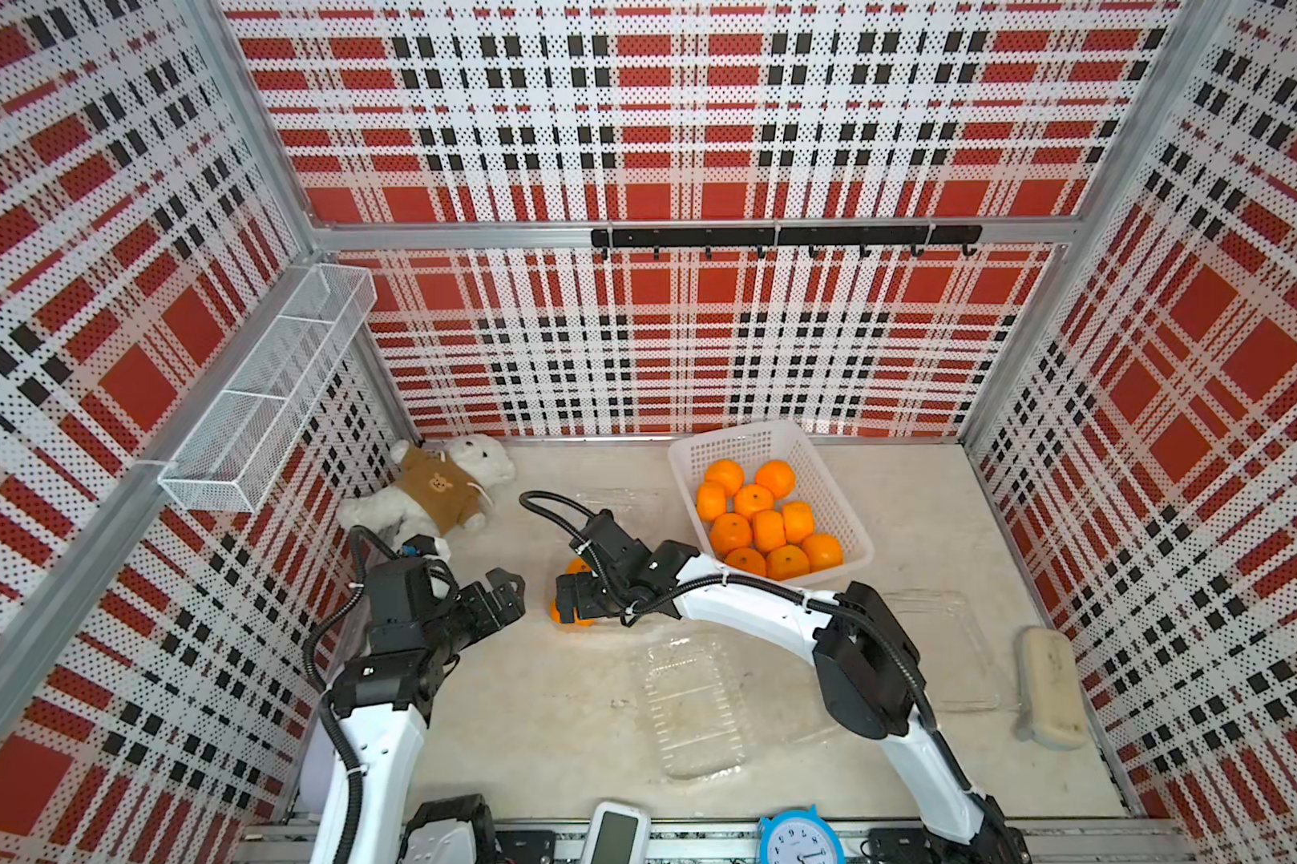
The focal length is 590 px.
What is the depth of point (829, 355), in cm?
114.5
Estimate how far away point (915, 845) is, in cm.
75.4
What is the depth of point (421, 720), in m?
0.531
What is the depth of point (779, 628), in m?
0.568
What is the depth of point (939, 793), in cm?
60.3
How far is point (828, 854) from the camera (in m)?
0.733
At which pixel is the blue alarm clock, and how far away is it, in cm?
(802, 856), 72.6 cm
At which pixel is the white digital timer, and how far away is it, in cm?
(615, 845), 72.3 cm
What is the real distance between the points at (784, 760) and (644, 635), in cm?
27.9
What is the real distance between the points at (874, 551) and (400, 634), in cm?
69.6
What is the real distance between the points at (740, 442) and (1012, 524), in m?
0.553
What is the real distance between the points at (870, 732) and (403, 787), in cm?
41.9
